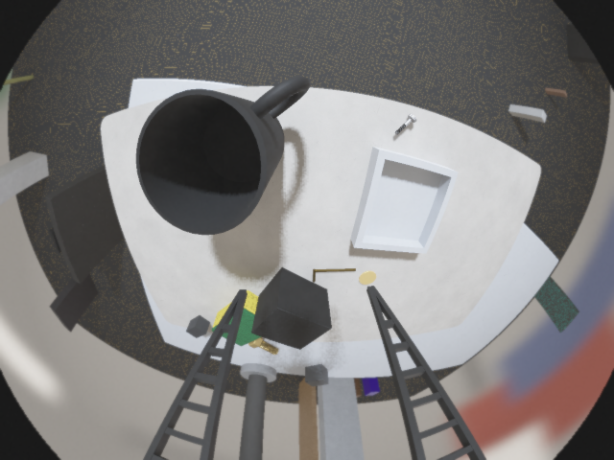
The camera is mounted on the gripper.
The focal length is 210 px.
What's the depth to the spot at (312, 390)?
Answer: roughly 2047 mm
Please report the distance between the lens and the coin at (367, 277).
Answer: roughly 265 mm
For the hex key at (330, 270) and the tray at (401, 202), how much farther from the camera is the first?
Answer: roughly 45 mm
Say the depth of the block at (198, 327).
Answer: roughly 294 mm
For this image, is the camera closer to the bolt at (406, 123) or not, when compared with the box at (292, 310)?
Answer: yes
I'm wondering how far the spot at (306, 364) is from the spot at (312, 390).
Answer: roughly 2338 mm
